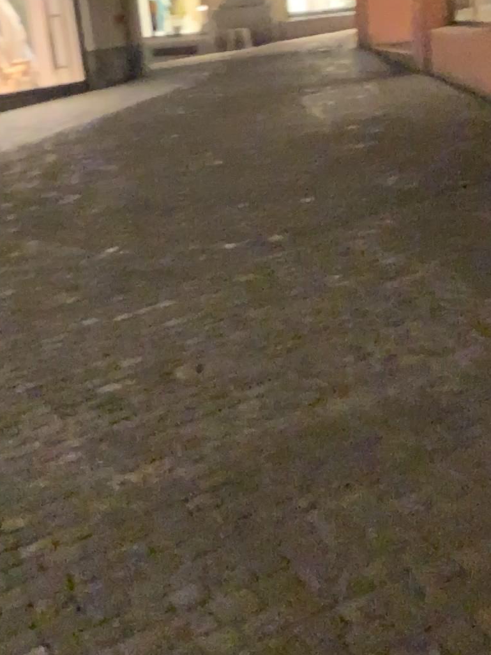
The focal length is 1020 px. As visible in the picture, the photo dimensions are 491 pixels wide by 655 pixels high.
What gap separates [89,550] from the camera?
2749 mm

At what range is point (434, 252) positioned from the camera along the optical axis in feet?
15.4

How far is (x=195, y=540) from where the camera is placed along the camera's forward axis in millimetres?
2693

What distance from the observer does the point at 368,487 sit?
2785 millimetres

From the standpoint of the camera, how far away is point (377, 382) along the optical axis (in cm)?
344

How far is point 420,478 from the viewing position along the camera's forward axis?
2.78 meters

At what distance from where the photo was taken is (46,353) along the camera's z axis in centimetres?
438

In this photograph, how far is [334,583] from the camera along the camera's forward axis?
2.39 meters

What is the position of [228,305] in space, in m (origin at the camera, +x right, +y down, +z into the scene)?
(-0.07, -0.10, 4.51)

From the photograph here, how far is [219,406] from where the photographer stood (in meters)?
3.50
